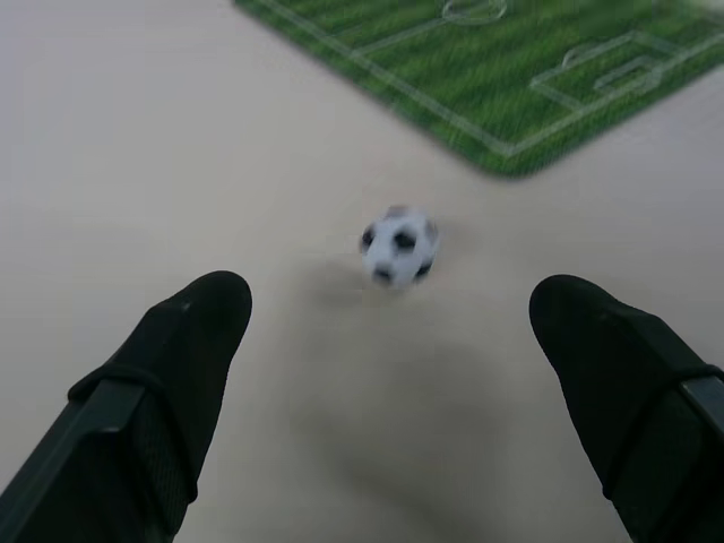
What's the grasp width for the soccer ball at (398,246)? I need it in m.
I'd put it at 0.025 meters.
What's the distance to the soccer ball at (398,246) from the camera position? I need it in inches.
Maybe 5.3 inches.
